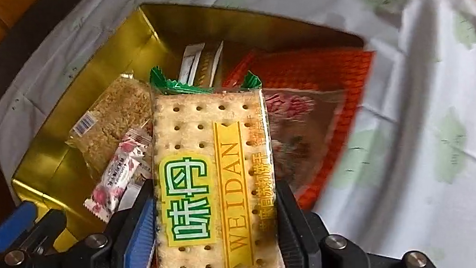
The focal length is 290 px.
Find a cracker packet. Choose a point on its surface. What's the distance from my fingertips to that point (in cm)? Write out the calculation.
Where the fingertips would meet: at (216, 187), depth ≈ 12.9 cm
Cracker packet: at (220, 260), depth ≈ 9.1 cm
Forward = object depth - fingertip depth = 9.1 - 12.9 = -3.8 cm
Right of the fingertips ≈ 0.1 cm
Down from the fingertips ≈ 1.7 cm
Total distance = sqrt(forward^2 + right^2 + down^2) = sqrt((-3.8)^2 + 0.1^2 + 1.7^2) = 4.2 cm
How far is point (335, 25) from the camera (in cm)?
27.1
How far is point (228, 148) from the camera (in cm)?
10.6
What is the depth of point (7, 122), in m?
0.389
